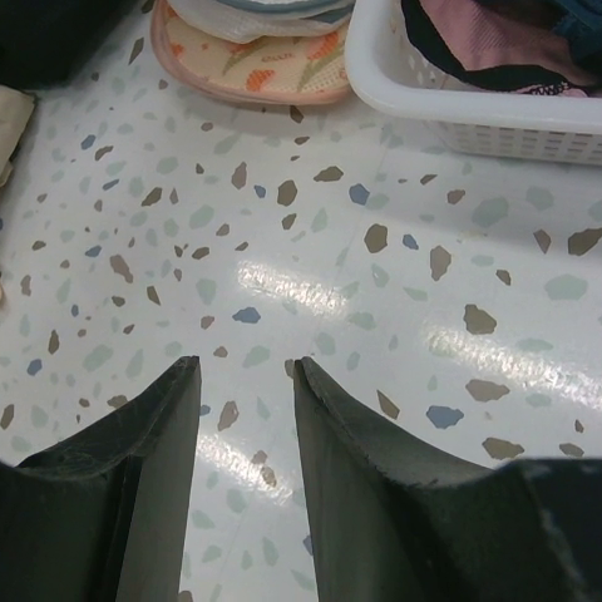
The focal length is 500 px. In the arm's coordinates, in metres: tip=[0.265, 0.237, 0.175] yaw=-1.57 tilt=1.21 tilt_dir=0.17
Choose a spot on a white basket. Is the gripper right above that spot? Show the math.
White basket: at (547, 128)
Going straight down, the gripper lands at: (356, 412)
Offset right in the image ≈ 0.102 m
Offset up in the image ≈ 0.093 m
Image right, in the arm's axes = (cos(yaw), sin(yaw)) = (cos(-1.57), sin(-1.57)) = (0.001, -1.000)
Image up, in the arm's axes = (-sin(yaw), cos(yaw)) = (1.000, 0.001)
Move = offset right * image right + offset up * image up = 0.102 * (0.001, -1.000) + 0.093 * (1.000, 0.001) = (0.093, -0.102) m
New position = tip + move = (0.265, 0.237) + (0.093, -0.102) = (0.358, 0.135) m
Length of the move = sqrt(0.093^2 + (-0.102)^2) = 0.138 m
Lined up (within 0.02 m)? 0.138 >= 0.02, so no
